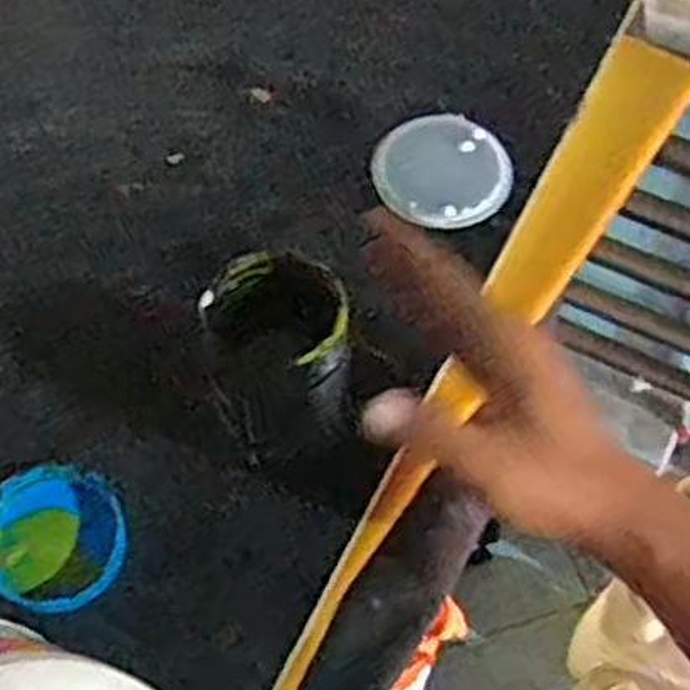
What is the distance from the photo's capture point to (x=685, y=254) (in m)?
1.198

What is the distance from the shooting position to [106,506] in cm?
46.0

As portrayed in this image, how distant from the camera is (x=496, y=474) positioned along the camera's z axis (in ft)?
1.269

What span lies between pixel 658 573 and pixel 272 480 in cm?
17.4

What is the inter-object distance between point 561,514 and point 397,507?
0.325ft

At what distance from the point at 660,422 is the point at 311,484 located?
1.135m

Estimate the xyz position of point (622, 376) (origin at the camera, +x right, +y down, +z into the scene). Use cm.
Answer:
(37.9, 4.3, 144.5)

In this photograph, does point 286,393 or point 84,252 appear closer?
point 286,393

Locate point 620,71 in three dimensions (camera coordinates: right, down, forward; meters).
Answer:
(0.154, -0.154, 0.586)

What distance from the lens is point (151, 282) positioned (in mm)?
528

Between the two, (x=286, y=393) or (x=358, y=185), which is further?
(x=358, y=185)

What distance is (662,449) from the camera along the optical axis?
153.5cm

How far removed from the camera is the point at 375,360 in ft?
1.651

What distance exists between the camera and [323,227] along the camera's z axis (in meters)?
0.537

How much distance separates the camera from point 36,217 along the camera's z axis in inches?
21.71

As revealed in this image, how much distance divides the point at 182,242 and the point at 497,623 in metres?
0.988

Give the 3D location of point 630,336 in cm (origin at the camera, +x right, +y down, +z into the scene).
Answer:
(37.3, -1.2, 138.1)

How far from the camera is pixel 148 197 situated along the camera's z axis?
55.1 cm

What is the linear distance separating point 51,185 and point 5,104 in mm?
68

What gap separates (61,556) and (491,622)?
1.025 metres
